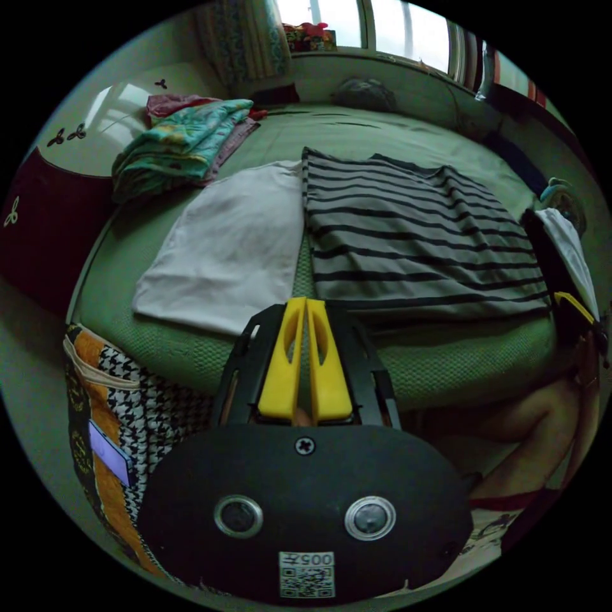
Would you say pixel column 287, row 150 or pixel column 237, row 222 is farther from the camera?
pixel column 287, row 150
Check whether pixel column 236, row 217 lies at a greater depth than pixel column 223, row 311.
yes
Has pixel column 225, row 169 got more than 80 cm of space between it and the camera?
no
Estimate the camera's range to pixel column 366, row 259. I need it in cm. Leave out the unit.
20.7
Find the depth of pixel column 226, row 247. I need it in cm. Leave out the unit.
25.3
Length of the straight line joining pixel column 226, row 247 and pixel column 366, row 259 (cm)? Leave out the unit.
20.7
Pixel column 236, row 217 and pixel column 237, row 222: distance (cm)? Leave out the unit.
1.1
